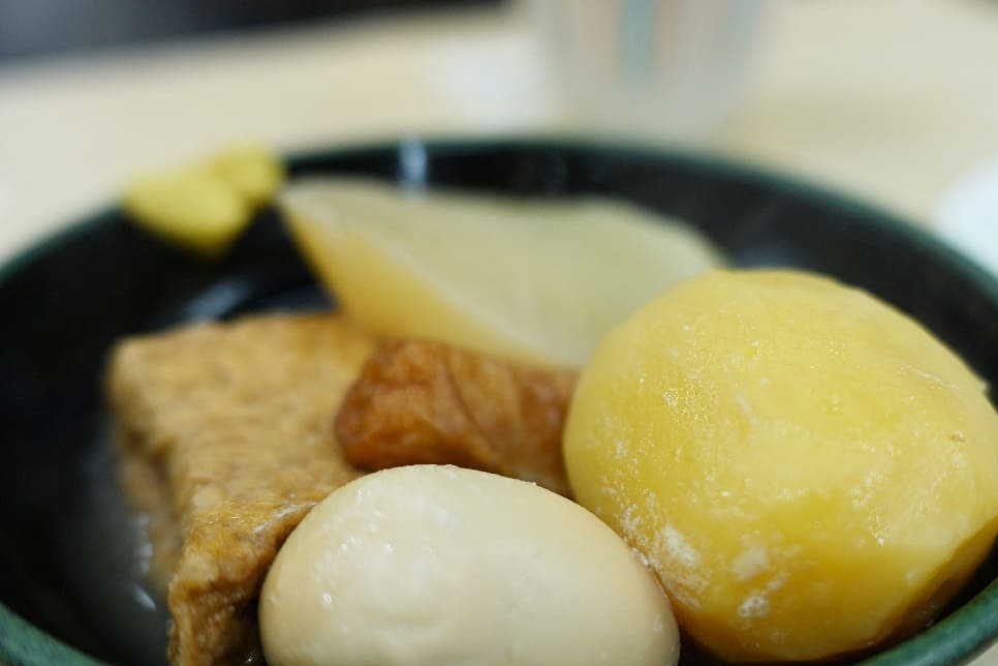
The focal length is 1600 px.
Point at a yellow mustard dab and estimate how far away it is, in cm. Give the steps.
Location: (207, 198)
Edges: (135, 220), (284, 173)
Span in pixels = sqrt((284 - 135)**2 + (220 - 173)**2) = 156 px
True span ~ 3.0 cm
Distance from the camera = focal length * true span / span in pixels = 1600 * 3.0 / 156 = 30.8 cm
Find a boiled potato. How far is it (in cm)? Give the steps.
Location: (791, 461)
Edges: (581, 380), (990, 540)
Span in pixels = sqrt((990 - 581)**2 + (540 - 380)**2) = 439 px
True span ~ 6.1 cm
Distance from the camera = focal length * true span / span in pixels = 1600 * 6.1 / 439 = 22.2 cm
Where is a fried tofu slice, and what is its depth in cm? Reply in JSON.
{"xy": [229, 471], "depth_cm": 24.2}
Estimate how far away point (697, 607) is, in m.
0.22
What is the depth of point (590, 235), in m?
0.31
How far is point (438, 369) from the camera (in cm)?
24.6
